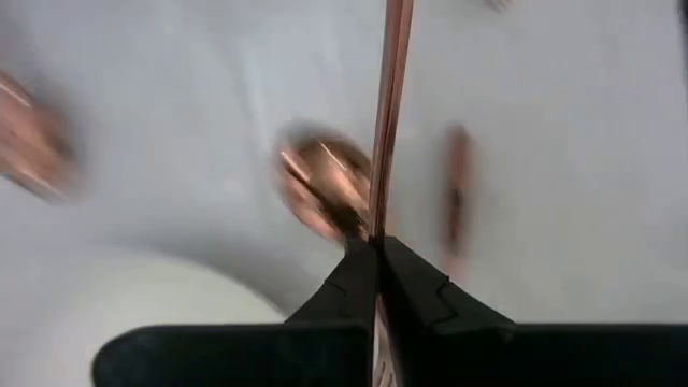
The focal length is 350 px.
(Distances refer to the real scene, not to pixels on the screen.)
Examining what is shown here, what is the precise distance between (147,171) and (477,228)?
163mm

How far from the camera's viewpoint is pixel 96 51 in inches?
6.90

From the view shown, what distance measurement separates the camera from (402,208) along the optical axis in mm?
162

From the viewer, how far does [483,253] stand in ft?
0.520

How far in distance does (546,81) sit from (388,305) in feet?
0.423

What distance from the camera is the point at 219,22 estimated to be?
16.8cm

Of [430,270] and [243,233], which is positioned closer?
[430,270]

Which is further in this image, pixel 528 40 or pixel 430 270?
pixel 528 40

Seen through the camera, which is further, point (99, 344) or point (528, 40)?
point (99, 344)

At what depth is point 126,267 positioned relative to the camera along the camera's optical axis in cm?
17.8

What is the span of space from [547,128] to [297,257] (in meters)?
0.129

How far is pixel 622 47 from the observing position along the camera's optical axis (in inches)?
5.86

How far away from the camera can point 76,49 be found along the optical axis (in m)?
0.176

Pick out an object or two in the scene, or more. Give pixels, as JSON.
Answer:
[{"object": "spoon", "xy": [389, 108]}]

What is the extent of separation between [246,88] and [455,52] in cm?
9.9

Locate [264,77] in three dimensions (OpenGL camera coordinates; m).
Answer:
(-0.039, 0.057, -0.167)

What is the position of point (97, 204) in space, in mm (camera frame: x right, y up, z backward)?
(-129, -4, -178)

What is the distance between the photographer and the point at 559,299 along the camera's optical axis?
0.512ft
